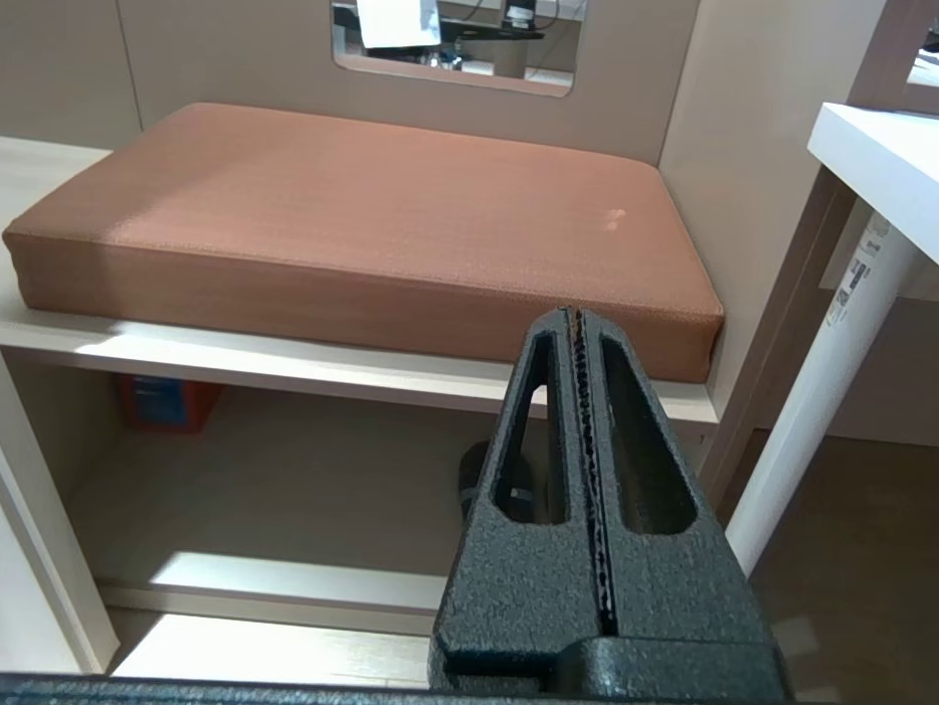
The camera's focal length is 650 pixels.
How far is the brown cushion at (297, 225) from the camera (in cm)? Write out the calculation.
Physical size ≈ 65.2 cm
Edge pixels: (46, 197), (706, 273)
Size in pixels = √((706 - 46)² + (273 - 197)²) = 664 px
Distance = focal length · physical size / size in pixels = 650 · 65.2 / 664 = 63.8 cm
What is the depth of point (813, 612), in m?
0.95
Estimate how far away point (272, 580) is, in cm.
80.9
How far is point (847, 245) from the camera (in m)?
0.51
